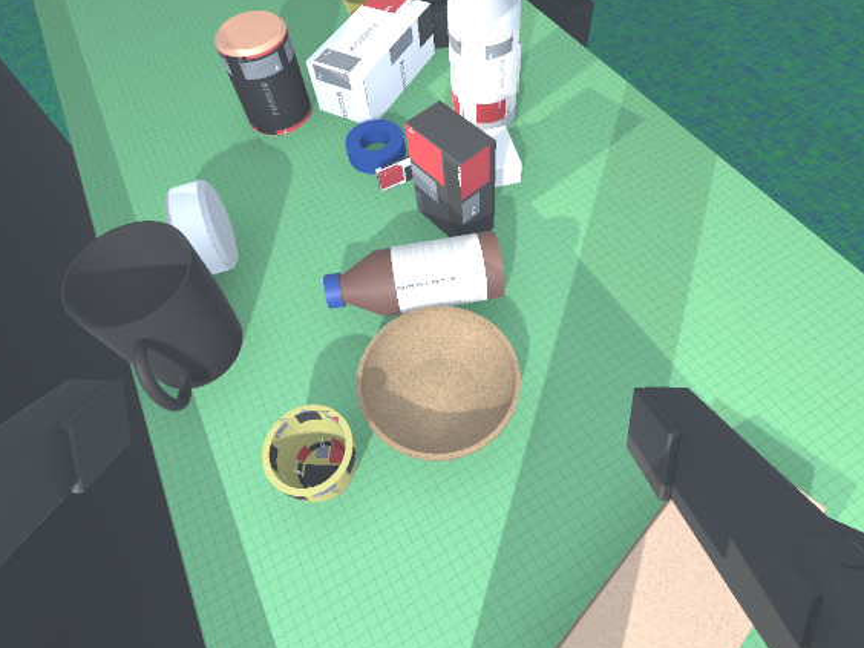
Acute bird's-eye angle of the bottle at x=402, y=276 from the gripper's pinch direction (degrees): 8°
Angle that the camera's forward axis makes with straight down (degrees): 29°
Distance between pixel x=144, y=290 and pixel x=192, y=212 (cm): 7.8 cm
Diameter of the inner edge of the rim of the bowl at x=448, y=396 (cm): 11.8 cm
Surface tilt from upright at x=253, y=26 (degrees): 90°
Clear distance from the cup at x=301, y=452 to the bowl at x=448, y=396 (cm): 1.5 cm
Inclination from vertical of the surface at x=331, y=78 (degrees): 0°
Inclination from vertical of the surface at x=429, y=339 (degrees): 56°
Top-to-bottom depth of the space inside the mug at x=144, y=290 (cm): 11.0 cm
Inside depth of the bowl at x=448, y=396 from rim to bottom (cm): 3.0 cm
